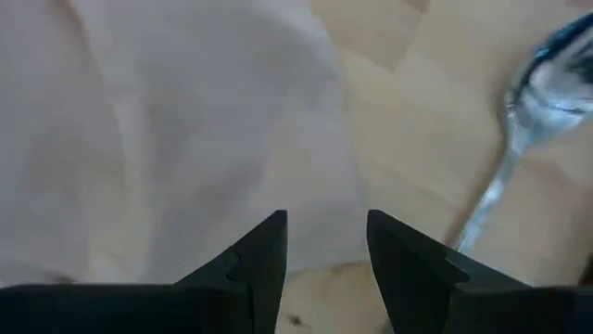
Question: Which direction, right or left, takes the gripper closer to the spoon at (519, 149)?
Answer: right

Question: Looking at this image, if the gripper moves 2 cm forward, will the fingertips travel beyond the spoon at (519, 149)? Write 1 for yes and 0 for no.
Answer: 0

Question: which vertical way in the frame should the gripper move to line up with the spoon at (519, 149)?
Answer: up

Question: Left or right: which way does the napkin at (168, 131) travel to reach the spoon at (519, 149) in this shot?
Answer: right

